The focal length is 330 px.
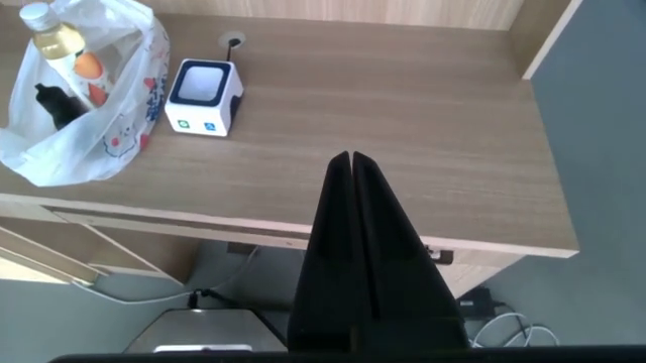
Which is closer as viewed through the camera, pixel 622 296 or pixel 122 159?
pixel 122 159

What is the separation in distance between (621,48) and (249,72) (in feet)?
6.75

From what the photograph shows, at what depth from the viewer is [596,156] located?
4.421 feet

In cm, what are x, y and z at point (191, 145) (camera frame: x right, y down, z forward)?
(-20.0, -5.5, 50.6)

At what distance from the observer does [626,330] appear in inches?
40.51

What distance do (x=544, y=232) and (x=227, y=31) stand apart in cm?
64.1

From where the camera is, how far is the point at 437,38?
62.8 cm

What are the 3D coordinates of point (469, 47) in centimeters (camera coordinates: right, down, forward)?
(27.9, -25.1, 61.4)

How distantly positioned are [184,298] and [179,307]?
27 mm

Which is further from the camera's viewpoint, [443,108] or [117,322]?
[117,322]

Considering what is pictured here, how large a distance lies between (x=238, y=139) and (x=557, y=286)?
1.17 meters

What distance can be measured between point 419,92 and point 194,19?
19.03 inches

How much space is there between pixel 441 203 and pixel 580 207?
1146 millimetres

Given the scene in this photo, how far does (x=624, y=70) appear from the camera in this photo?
5.228 feet

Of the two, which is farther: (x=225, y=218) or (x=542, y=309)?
(x=542, y=309)

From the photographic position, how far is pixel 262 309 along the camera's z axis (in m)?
1.02

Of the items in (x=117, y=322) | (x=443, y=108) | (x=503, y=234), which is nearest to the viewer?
(x=503, y=234)

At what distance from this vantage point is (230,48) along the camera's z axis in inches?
24.56

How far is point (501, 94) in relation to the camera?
0.55m

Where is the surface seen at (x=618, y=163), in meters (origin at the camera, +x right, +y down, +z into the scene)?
(1.214, -0.073, 1.329)

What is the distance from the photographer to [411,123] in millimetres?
519

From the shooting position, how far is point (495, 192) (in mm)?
454

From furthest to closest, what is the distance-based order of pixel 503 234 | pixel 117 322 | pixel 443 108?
pixel 117 322, pixel 443 108, pixel 503 234
